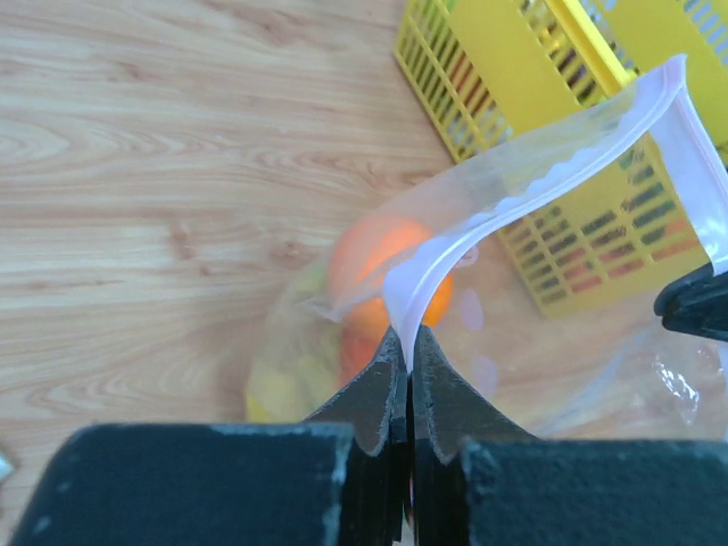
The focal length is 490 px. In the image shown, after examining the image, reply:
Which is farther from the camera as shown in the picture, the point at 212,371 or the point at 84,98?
the point at 84,98

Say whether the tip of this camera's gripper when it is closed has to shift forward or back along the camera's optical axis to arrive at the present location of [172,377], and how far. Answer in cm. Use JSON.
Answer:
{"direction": "forward", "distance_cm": 23.7}

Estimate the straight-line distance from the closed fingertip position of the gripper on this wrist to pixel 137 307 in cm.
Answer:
31.2

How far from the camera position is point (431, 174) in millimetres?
551

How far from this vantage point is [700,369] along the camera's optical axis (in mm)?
176

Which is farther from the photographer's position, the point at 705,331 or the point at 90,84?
the point at 90,84

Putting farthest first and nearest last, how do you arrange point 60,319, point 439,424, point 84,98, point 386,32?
point 386,32 → point 84,98 → point 60,319 → point 439,424

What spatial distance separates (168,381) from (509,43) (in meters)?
0.398

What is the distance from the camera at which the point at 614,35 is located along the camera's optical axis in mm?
606

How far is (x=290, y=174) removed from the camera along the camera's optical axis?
1.611 feet

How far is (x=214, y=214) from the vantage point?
449 millimetres

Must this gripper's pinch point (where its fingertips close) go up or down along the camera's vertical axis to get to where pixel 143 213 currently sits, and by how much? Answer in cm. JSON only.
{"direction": "up", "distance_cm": 6.9}

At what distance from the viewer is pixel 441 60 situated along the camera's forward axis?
0.516 m

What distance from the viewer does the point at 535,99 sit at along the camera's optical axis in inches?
16.57

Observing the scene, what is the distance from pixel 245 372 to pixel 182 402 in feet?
0.162

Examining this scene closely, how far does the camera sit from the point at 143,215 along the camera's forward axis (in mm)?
429

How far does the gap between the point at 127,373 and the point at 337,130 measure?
310 millimetres

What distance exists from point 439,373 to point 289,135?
0.447m

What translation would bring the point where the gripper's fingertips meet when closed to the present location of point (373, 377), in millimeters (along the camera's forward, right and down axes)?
(-47, -12, 3)

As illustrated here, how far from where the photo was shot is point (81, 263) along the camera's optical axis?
398 millimetres

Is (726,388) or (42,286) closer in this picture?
(726,388)

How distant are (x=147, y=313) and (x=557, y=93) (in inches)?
14.81

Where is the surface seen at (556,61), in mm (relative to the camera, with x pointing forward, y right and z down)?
(387, 158, -173)

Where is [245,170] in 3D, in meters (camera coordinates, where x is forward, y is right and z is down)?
(0.476, -0.110, -0.097)

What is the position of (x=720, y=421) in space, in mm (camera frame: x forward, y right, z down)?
(168, 132, 55)

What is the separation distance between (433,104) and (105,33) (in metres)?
0.331

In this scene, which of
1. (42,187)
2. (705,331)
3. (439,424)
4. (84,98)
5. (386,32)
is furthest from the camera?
(386,32)
